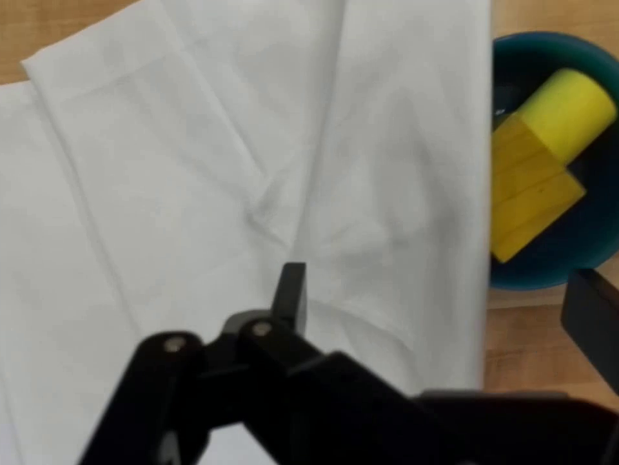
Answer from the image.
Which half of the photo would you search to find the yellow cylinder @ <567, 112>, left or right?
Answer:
Right.
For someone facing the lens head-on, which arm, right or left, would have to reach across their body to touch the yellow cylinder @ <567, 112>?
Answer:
Right.
